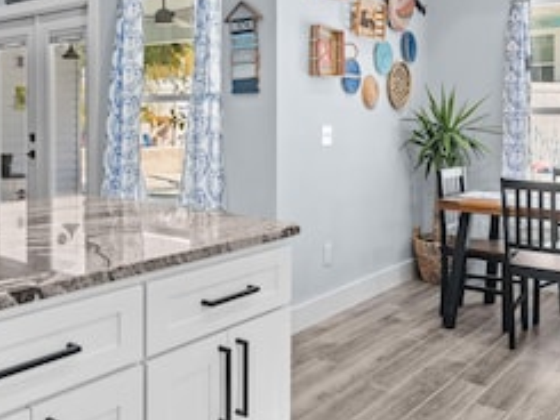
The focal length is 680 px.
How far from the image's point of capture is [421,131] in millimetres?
5412

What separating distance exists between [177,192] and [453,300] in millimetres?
1841

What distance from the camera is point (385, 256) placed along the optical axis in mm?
5136

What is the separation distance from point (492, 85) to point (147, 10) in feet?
8.87

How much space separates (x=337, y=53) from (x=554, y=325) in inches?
81.0

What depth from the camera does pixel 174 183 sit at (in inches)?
180

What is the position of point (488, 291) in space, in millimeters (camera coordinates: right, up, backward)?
(1225, -463, -4417)

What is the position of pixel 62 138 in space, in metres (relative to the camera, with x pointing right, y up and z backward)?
(-1.77, 0.59, -5.28)

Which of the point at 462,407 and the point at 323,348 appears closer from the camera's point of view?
the point at 462,407

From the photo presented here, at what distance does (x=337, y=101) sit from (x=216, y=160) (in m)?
0.91

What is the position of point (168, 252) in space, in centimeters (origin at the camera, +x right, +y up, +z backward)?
(-29, -10, -169)

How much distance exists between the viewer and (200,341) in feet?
5.94

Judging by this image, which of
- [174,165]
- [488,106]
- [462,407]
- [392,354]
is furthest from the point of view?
[488,106]

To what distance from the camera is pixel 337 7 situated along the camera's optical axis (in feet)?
14.3

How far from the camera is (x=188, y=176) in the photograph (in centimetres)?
427

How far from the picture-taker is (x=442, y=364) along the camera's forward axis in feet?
12.0

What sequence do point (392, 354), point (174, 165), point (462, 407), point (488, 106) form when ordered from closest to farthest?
point (462, 407)
point (392, 354)
point (174, 165)
point (488, 106)

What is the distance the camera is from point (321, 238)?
437cm

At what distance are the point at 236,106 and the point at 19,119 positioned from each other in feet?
8.17

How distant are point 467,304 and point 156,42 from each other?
8.90 ft

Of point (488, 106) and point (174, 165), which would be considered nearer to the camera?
point (174, 165)

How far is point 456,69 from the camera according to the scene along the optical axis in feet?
18.2
